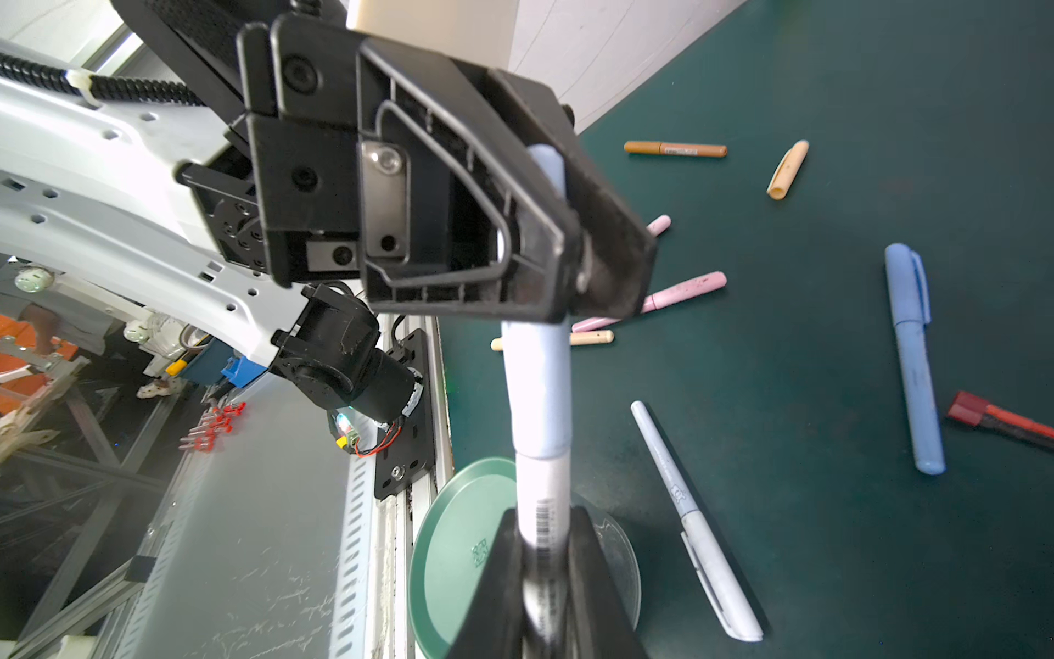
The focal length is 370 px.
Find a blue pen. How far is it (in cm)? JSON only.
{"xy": [906, 275], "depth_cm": 23.2}
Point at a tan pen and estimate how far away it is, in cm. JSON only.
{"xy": [634, 147], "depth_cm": 47.1}
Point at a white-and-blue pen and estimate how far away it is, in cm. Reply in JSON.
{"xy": [719, 582], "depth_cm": 19.5}
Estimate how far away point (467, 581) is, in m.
0.16
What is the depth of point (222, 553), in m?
0.46
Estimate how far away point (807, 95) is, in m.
0.38
